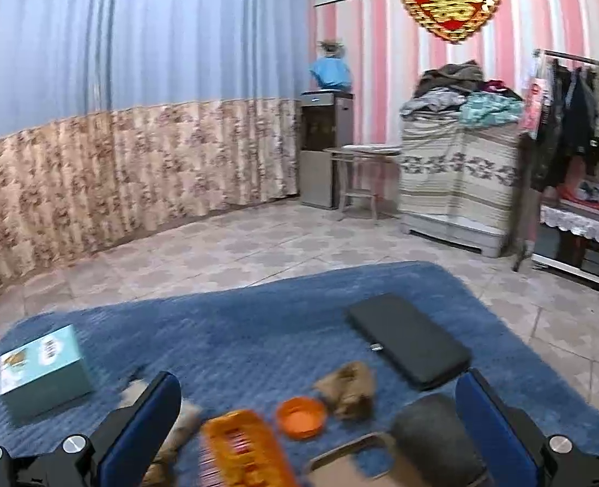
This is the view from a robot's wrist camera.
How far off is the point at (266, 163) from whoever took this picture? about 291 centimetres
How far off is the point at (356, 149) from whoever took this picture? about 230 centimetres
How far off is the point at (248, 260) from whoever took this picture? about 188 centimetres
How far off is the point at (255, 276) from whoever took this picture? about 169 centimetres
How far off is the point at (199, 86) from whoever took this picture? about 231 centimetres
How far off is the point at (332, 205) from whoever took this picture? about 287 centimetres
